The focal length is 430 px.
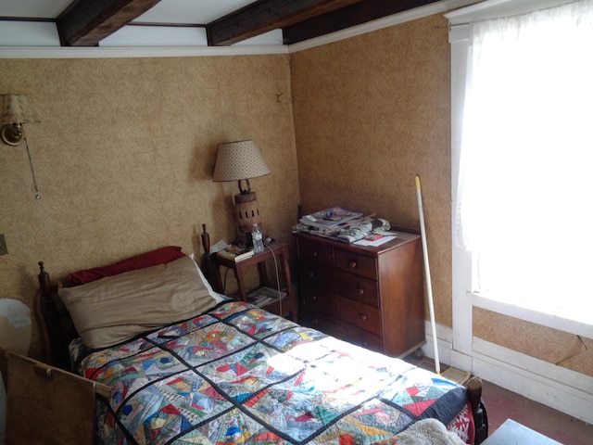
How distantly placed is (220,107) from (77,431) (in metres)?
2.12

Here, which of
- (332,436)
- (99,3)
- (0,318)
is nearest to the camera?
(332,436)

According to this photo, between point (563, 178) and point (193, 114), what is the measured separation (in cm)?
221

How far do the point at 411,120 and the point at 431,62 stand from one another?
35 cm

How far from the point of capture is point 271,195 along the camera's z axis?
3398mm

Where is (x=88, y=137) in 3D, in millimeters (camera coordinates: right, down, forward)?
(-1224, -499, 2541)

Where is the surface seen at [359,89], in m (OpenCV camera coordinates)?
(0.43, -0.89, 2.91)

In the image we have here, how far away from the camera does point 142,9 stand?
1.82 meters

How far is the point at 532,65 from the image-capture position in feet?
6.59

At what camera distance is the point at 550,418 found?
220 centimetres

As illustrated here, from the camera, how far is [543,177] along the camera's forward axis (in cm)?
207

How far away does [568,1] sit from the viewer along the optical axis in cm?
181

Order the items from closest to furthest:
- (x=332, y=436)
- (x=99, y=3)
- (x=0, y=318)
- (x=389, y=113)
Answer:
1. (x=332, y=436)
2. (x=99, y=3)
3. (x=0, y=318)
4. (x=389, y=113)

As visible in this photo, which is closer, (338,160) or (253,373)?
(253,373)

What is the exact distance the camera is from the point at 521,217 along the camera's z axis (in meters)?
2.19

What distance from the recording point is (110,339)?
2260 millimetres

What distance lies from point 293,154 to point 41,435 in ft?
8.03

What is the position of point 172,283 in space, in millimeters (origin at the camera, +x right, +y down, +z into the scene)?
(-730, 358, 2549)

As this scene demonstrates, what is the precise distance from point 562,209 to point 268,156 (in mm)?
2033

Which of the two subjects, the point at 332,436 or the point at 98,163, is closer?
the point at 332,436

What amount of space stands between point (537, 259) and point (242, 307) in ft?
5.35

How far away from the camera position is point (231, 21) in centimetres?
269

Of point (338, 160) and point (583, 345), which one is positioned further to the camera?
point (338, 160)
